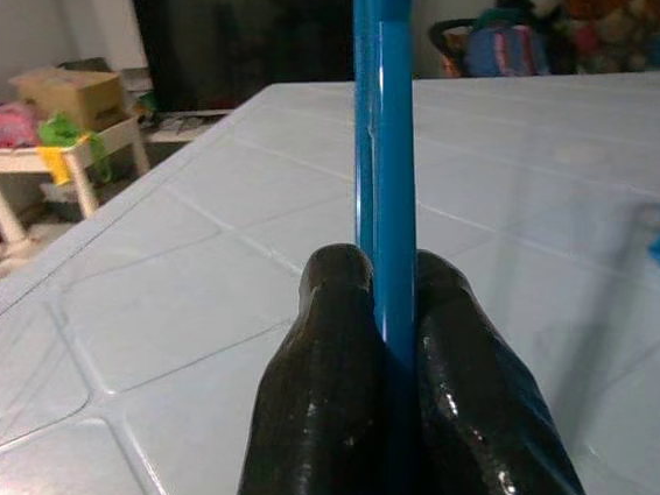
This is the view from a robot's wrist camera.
i need the depth for pixel (526, 254)
Answer:
26.8 cm
If I'm looking through this camera, how far away is pixel (142, 421)?
Answer:
19.0 cm
Between pixel (596, 474) and pixel (533, 244), which is further from where the shot was taken?
Answer:
pixel (533, 244)
What's the range from the camera to pixel (246, 241)?
Answer:
31.3 cm
